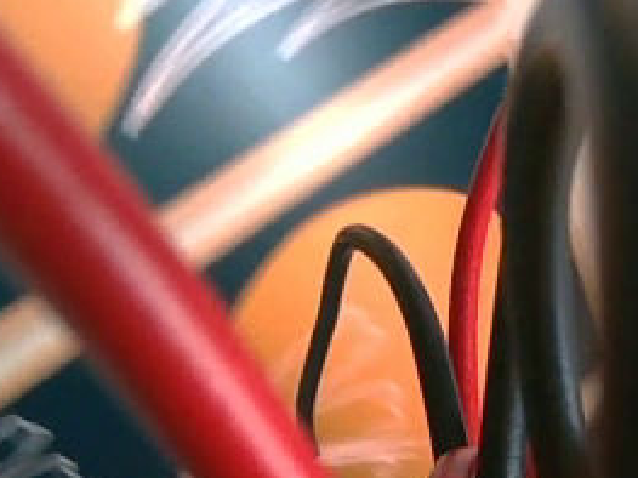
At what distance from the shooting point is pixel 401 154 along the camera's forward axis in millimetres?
628

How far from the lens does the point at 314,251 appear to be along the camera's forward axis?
62.3cm

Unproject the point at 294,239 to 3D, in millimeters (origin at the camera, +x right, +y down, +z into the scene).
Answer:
(-13, 0, 613)

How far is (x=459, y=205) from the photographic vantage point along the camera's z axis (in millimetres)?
663

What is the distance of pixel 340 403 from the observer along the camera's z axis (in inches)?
26.58

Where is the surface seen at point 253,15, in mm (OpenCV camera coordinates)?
(-35, -125, 550)

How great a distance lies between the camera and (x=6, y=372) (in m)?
0.558

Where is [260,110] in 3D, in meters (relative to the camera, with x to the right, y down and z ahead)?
(-0.032, -0.075, 0.572)

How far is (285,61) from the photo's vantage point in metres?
0.568

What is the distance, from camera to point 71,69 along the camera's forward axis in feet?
1.695

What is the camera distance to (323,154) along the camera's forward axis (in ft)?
1.972

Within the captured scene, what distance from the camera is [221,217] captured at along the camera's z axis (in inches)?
23.01
